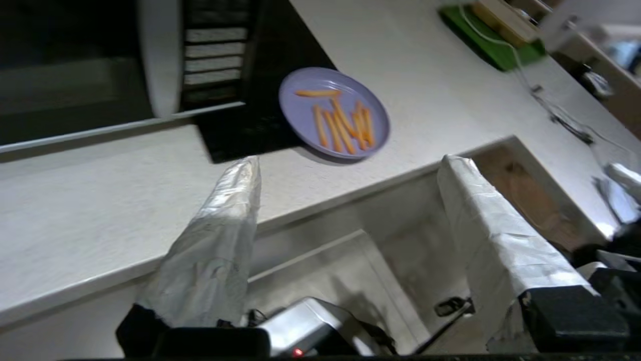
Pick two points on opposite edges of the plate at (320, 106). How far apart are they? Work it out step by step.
Real span ≈ 19.6 cm
Edges: (280, 84), (385, 142)
Apparent span = √((385 - 280)² + (142 - 84)²) = 120 px
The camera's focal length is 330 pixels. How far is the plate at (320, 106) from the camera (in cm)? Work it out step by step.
Distance from the camera = focal length · real span / apparent span = 330 · 19.6 / 120 = 53.9 cm
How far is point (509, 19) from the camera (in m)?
0.92
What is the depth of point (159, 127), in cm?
42.9
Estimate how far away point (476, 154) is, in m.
0.67
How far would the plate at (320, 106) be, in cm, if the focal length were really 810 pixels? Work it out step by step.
Distance from the camera = focal length · real span / apparent span = 810 · 19.6 / 120 = 132.3 cm
